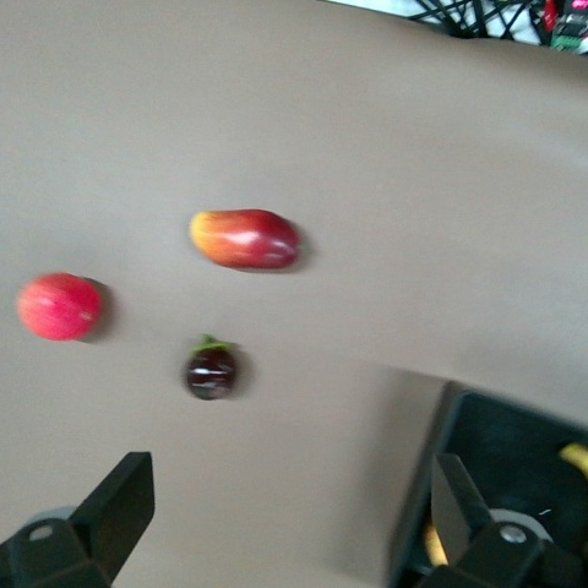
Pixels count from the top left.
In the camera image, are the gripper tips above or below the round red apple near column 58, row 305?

In the camera image, the gripper tips are below the round red apple near column 58, row 305.

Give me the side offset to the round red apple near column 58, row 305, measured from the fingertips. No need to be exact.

11 inches to the left, approximately.

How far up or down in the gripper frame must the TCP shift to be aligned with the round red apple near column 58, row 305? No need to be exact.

Target offset 1 inch up.

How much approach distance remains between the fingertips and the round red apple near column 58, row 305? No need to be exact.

The round red apple near column 58, row 305: 14 inches.

